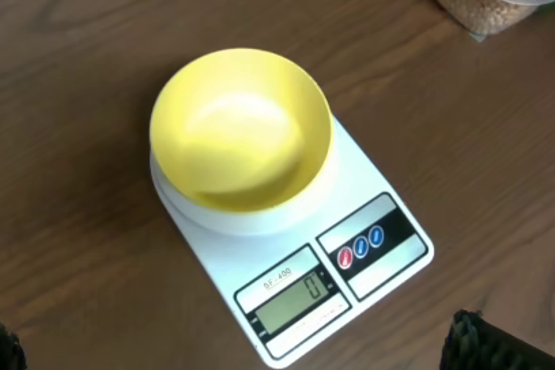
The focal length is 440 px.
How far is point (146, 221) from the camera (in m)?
0.356
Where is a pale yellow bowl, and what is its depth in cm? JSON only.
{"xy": [240, 116], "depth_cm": 33.6}
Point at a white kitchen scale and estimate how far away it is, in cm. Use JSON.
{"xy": [301, 276], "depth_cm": 32.0}
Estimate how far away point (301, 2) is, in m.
0.425
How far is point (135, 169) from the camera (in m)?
0.371
